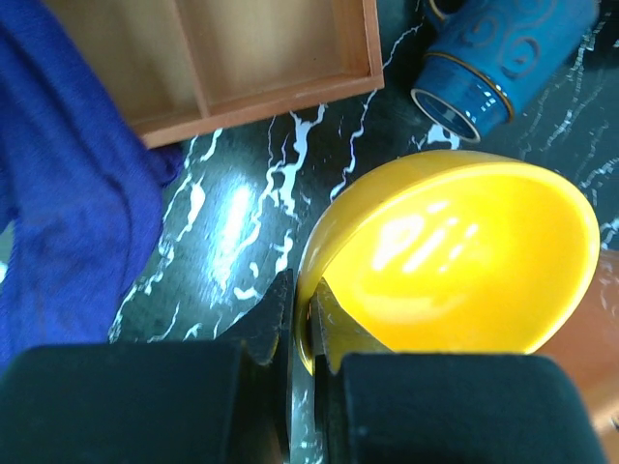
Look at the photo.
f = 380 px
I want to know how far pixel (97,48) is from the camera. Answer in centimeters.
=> 19.1 cm.
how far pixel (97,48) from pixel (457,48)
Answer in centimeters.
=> 18.6 cm.
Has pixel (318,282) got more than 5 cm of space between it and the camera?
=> Yes.
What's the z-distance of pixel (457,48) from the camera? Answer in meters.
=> 0.193 m.
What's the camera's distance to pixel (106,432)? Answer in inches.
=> 1.2 in.
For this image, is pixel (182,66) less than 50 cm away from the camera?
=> Yes.
